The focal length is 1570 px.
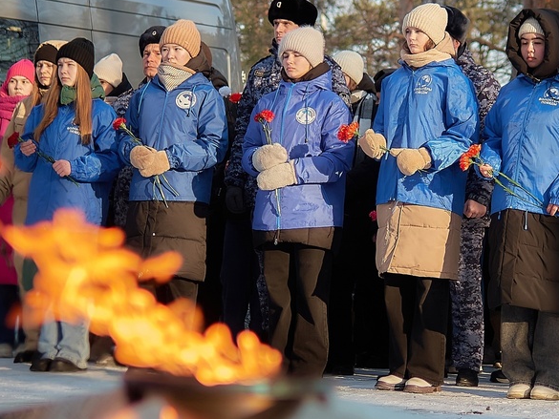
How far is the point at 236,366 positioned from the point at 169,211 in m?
5.97

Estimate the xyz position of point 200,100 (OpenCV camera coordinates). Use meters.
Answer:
(-0.50, -0.69, 9.95)

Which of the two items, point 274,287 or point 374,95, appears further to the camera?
point 374,95

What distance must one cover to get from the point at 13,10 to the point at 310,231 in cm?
393

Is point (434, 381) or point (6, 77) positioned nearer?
point (434, 381)

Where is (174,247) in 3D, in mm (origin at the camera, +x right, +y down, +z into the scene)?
(-650, 237, 9864)

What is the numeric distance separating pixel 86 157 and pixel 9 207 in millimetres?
1390

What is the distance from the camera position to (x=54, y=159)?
1023 centimetres

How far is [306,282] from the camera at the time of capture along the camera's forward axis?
9398mm

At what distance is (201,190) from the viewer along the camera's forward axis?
9992 millimetres

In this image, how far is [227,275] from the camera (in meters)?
10.5

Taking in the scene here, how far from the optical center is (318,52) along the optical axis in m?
9.61

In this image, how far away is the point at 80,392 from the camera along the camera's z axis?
8.46 meters

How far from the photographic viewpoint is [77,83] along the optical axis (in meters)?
10.2

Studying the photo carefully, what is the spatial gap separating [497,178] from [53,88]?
3154mm

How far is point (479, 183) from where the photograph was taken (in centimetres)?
923

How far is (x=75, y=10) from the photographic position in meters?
12.7

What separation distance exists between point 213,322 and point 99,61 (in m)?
2.42

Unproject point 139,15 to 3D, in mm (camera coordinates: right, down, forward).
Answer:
(-1179, -1633, 13323)

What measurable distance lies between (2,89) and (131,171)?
1.24 m
